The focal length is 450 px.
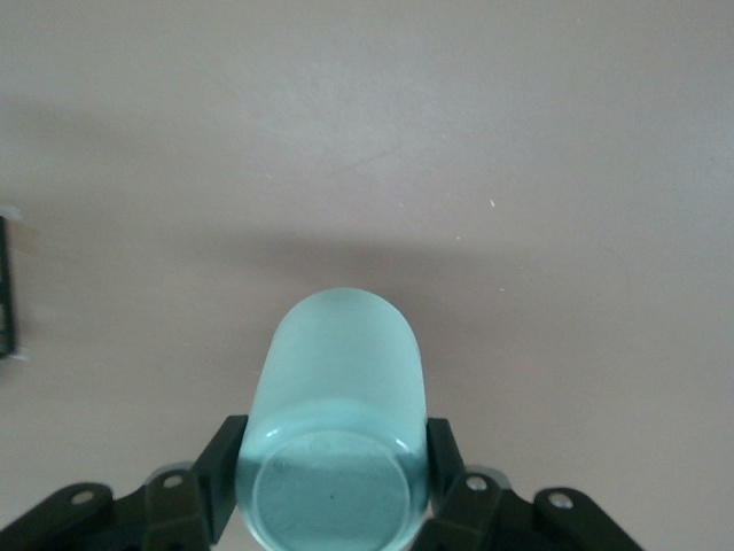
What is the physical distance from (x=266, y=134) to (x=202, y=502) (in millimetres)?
321

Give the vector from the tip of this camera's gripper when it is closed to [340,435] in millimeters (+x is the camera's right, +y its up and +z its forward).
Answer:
(3, 17, -45)

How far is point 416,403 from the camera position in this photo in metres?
0.14

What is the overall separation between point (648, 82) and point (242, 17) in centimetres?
34.1

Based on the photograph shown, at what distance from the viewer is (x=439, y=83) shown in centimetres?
36.9

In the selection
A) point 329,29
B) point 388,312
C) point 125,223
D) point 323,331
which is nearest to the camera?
point 323,331

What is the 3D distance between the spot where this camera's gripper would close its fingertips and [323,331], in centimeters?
4.0

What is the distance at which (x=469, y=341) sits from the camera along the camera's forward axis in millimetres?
420

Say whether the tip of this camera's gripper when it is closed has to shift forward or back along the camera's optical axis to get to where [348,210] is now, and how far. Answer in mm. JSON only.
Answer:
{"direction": "forward", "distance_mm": 227}

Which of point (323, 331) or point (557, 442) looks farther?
point (557, 442)

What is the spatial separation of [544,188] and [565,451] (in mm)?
265

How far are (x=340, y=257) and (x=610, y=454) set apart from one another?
34.0 cm

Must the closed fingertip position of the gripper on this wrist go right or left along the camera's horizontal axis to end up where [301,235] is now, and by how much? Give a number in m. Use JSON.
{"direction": "left", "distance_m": 0.050}

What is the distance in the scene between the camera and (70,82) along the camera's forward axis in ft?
1.19

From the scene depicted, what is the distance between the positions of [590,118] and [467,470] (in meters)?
0.36

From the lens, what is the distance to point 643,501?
1.517ft

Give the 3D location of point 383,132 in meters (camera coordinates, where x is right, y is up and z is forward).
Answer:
(0.012, 0.123, 0.377)

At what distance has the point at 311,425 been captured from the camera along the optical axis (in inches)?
4.71

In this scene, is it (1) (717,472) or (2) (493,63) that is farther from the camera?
(1) (717,472)

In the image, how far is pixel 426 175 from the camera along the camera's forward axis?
1.264 feet

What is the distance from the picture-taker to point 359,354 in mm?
151

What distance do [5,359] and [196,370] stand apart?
18.1cm

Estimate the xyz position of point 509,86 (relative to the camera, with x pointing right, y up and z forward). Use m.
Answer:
(0.117, 0.160, 0.370)

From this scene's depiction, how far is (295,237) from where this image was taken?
1.296ft

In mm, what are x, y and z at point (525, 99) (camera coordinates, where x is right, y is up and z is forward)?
(132, 150, 373)

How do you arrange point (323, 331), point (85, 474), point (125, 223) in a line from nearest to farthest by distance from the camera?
point (323, 331), point (125, 223), point (85, 474)

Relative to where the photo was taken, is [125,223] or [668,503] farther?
[668,503]
